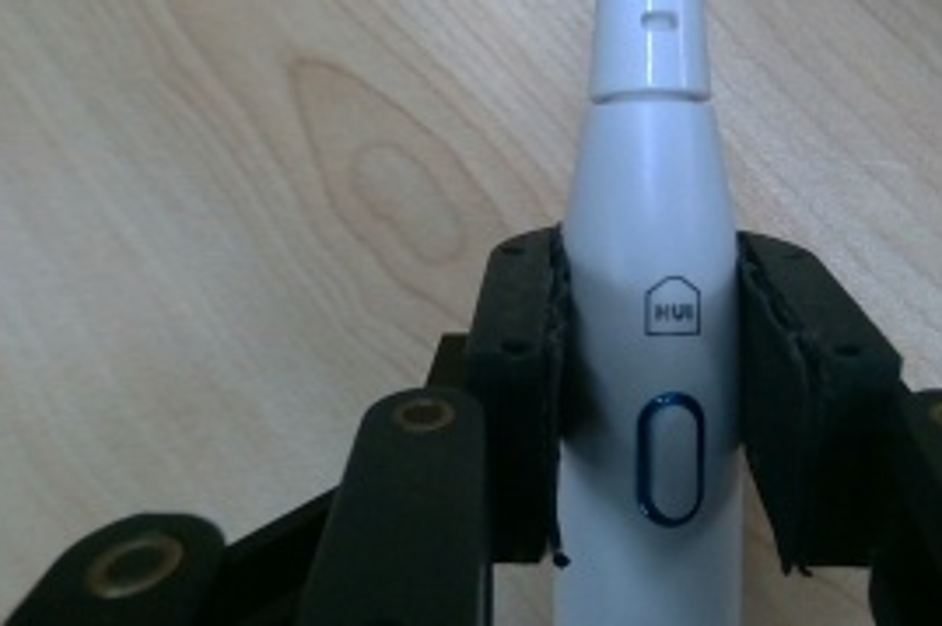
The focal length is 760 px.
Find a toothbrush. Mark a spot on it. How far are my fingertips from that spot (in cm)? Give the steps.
Where the fingertips would meet: pixel (640, 288), depth: about 11.2 cm
Toothbrush: pixel (649, 463), depth: about 8.8 cm
Forward = object depth - fingertip depth = 8.8 - 11.2 = -2.4 cm
Right of the fingertips: about -0.1 cm
Down from the fingertips: about 1.9 cm
Total distance = sqrt(forward^2 + right^2 + down^2) = sqrt((-2.4)^2 + (-0.1)^2 + 1.9^2) = 3.1 cm
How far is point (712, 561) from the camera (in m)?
0.089
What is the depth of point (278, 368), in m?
0.132
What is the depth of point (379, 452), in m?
0.064
